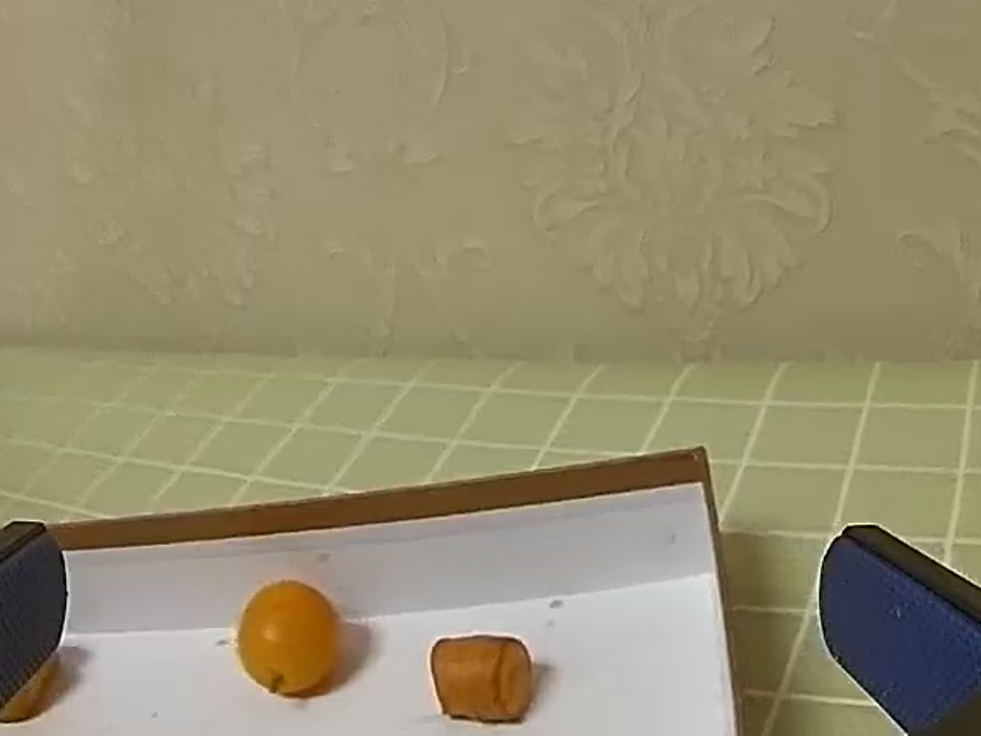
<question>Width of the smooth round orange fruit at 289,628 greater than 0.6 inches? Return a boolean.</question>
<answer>True</answer>
